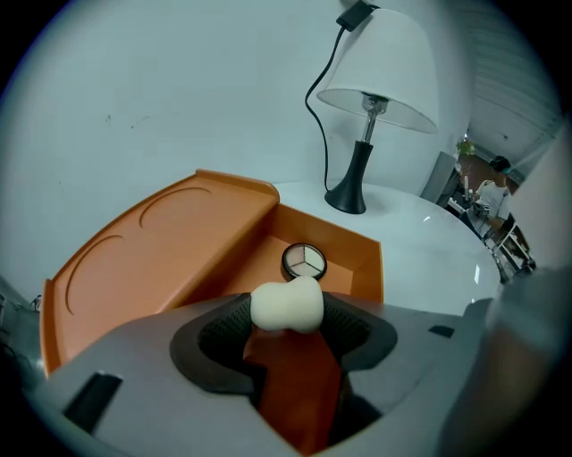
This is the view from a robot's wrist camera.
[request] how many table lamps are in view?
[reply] There is one table lamp.
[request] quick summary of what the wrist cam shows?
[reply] A gripper holds a cream-colored, sponge-like piece over an open orange box containing a round compact, on a white table with a lamp behind it.
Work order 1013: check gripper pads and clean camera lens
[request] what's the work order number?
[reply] The work order number is 1013.
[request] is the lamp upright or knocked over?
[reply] The lamp is standing upright.
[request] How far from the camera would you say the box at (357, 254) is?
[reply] 13.9 cm
